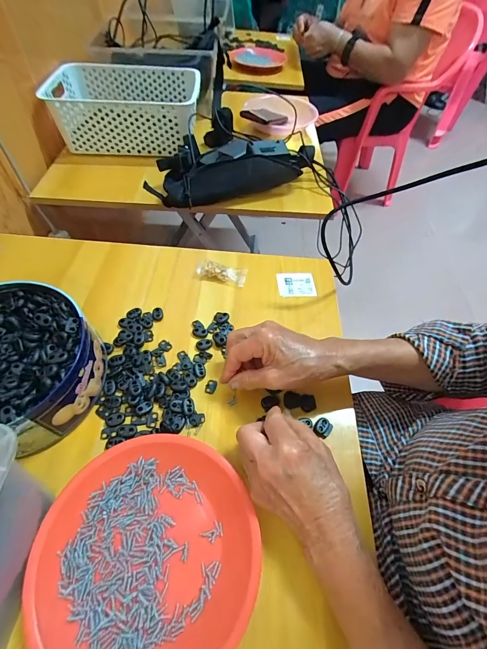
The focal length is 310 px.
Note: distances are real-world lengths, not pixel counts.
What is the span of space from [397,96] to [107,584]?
4.705ft

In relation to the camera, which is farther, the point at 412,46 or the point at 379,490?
the point at 412,46

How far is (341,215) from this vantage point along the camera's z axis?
2.293 feet

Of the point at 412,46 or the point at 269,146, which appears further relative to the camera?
the point at 412,46

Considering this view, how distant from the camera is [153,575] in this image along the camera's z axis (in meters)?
0.281

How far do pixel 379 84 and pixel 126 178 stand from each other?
2.973 feet

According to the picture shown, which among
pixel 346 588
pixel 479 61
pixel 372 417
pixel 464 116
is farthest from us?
pixel 464 116

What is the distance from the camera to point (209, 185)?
0.587 meters

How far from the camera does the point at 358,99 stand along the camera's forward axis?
1050mm

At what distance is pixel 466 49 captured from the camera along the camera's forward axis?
1.015m

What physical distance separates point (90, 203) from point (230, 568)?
0.628 m

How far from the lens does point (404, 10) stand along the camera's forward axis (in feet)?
2.942

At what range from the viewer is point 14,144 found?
67.4 centimetres

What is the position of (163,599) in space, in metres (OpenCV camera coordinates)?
(-0.070, 0.240, 0.273)

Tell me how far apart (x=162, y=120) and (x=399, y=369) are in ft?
2.085

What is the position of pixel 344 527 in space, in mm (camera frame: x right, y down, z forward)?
(84, 168, 258)

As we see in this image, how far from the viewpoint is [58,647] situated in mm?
244

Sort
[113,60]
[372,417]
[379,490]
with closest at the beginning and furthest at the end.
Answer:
[379,490] < [372,417] < [113,60]

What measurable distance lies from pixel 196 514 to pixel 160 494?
41 millimetres

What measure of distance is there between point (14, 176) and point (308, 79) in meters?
1.036

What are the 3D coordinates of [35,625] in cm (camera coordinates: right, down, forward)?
(-16.5, 23.9, 24.9)

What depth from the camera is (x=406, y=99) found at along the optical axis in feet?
3.576

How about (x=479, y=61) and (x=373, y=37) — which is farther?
(x=479, y=61)
